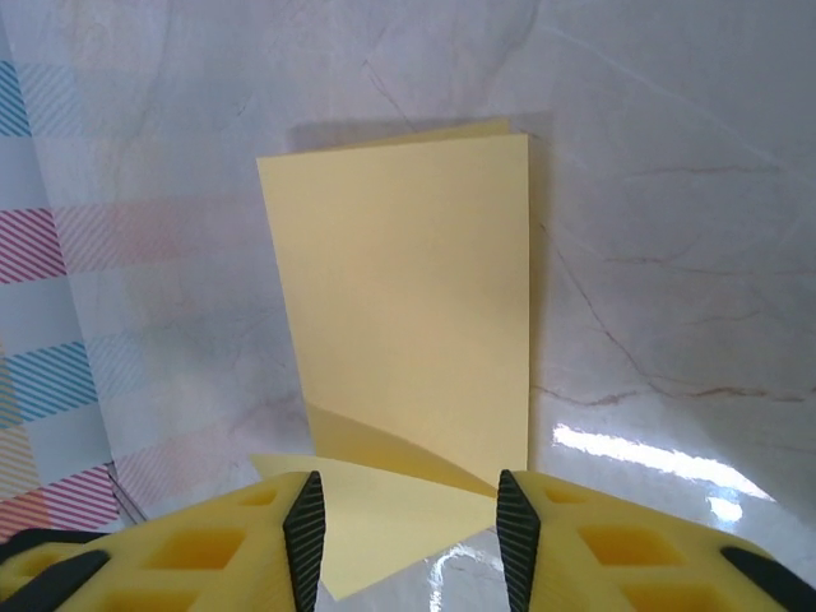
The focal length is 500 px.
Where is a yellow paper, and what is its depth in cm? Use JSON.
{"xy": [403, 239], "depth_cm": 14.2}
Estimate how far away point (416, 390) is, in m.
0.155
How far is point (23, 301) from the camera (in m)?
0.611
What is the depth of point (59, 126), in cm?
45.6
